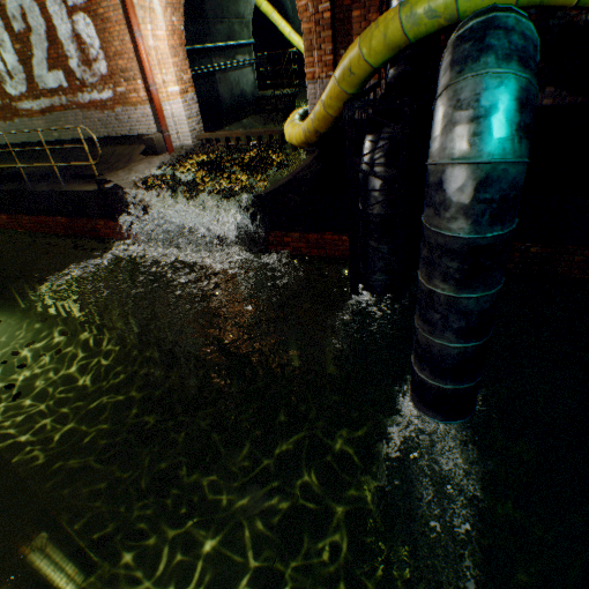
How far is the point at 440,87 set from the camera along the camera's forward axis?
2.60 meters

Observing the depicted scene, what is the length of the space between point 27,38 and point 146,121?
149 inches

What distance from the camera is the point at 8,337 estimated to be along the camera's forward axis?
1204 centimetres

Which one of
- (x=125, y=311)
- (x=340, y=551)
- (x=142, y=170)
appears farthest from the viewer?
(x=125, y=311)

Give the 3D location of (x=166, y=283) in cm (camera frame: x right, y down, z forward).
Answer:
(-314, -29, 891)

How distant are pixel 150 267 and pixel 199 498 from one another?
5144 mm

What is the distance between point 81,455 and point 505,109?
383 inches

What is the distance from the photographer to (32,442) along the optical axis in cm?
857

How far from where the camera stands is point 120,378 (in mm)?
10009

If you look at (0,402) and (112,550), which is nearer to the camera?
(112,550)

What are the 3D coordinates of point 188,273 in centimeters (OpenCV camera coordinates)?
(-251, -52, 861)

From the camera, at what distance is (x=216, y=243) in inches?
308

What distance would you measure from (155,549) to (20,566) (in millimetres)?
2108

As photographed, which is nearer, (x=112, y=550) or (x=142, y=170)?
(x=112, y=550)

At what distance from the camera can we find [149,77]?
8.11 metres

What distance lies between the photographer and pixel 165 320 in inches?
385

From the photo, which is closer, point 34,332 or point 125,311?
point 125,311

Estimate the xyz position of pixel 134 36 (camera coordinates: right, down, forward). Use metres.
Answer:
(-3.61, -5.83, 8.03)

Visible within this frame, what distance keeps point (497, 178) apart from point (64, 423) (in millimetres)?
10576

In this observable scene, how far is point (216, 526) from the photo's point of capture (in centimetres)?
667

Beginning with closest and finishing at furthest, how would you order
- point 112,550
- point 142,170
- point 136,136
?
point 112,550, point 142,170, point 136,136

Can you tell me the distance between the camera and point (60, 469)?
7.78m

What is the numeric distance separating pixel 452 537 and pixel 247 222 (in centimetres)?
643
